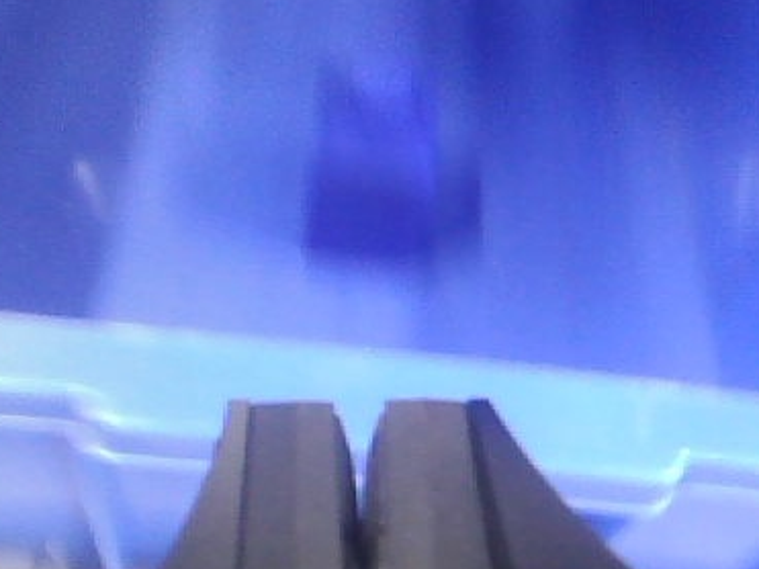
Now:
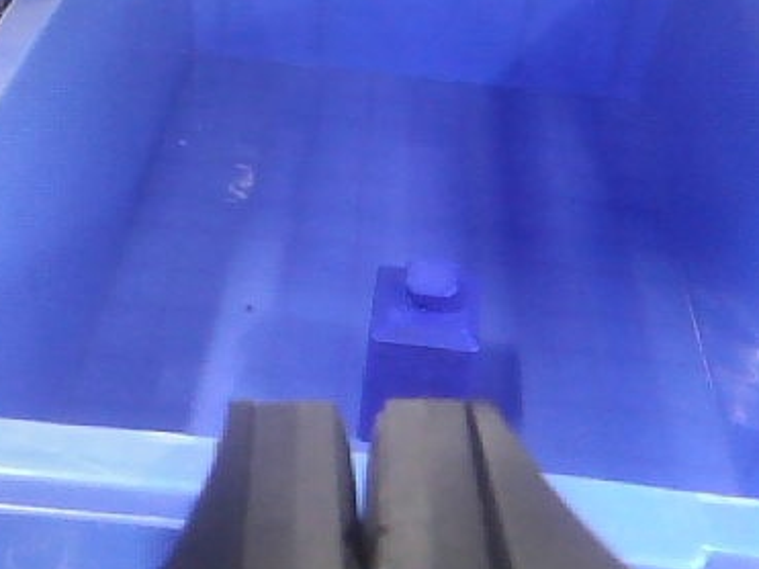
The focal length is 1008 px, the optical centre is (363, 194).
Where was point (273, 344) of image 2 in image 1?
[207, 158]
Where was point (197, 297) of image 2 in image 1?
[122, 103]
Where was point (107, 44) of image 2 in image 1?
out of view
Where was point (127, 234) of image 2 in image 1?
[41, 27]
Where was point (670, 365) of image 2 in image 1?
[638, 183]
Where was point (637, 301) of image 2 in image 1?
[608, 111]
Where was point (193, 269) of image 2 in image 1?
[117, 69]
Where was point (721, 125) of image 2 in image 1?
out of view
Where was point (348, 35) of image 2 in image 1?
out of view
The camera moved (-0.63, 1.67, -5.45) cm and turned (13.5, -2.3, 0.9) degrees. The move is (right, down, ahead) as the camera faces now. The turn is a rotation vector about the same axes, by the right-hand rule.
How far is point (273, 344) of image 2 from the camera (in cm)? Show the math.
In image 1: (207, 158)
Lens distortion: small
Corrected for the turn = (207, 158) rotated by (-13.5, 2.3, -0.9) degrees = (247, 400)
Parallax in y = 400 - 344 = 56 px
Pixels from centre = 400 - 194 = 206 px
Depth = (focal length × move down - pixels from centre × move ahead) / parallax = (1008 × 1.67 - 206 × (-5.45)) / 56 = (1683.36 - (-1122.7)) / 56 = 2806.06 / 56 = 50.1 cm
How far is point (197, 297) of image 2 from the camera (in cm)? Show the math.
In image 1: (122, 103)
Lens distortion: small
Corrected for the turn = (122, 103) rotated by (-13.5, 2.3, -0.9) degrees = (164, 345)
Parallax in y = 345 - 297 = 48 px
Pixels from centre = 345 - 194 = 151 px
Depth = (focal length × move down - pixels from centre × move ahead) / parallax = (1008 × 1.67 - 151 × (-5.45)) / 48 = (1683.36 - (-822.95)) / 48 = 2506.31 / 48 = 52.2 cm
